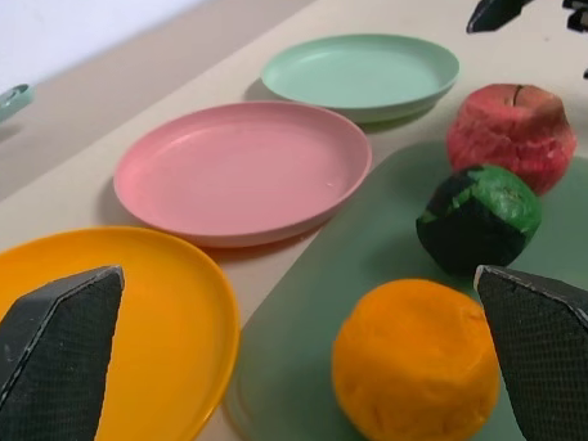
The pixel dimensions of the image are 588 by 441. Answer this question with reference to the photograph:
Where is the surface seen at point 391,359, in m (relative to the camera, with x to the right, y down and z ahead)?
(0.035, 0.050, 0.185)

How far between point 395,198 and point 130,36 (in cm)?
54.5

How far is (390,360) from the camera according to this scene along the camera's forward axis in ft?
0.607

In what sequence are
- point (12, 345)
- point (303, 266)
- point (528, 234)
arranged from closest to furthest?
point (12, 345) < point (528, 234) < point (303, 266)

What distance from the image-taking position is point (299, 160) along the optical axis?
404mm

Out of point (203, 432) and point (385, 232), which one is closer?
point (203, 432)

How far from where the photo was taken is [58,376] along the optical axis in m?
0.068

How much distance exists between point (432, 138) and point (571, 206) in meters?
0.124

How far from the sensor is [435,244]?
0.278 m

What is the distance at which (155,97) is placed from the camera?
543 mm

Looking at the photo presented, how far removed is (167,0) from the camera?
31.17 inches

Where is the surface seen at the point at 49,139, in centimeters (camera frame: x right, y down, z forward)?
(-23.8, -7.9, 48.0)

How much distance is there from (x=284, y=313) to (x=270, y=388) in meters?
0.049

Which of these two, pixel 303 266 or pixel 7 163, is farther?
pixel 7 163

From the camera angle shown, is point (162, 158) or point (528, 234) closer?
point (528, 234)

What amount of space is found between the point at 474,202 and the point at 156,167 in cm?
24.7

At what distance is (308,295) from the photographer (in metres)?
0.290

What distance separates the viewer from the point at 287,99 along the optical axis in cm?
47.1

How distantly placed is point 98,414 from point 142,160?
13.52 inches

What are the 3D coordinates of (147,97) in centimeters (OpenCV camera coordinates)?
(-15.9, -13.4, 54.5)

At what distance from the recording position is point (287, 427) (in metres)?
0.224

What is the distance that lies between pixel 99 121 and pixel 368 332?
16.02 inches

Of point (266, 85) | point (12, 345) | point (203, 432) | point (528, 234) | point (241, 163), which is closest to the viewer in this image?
point (12, 345)
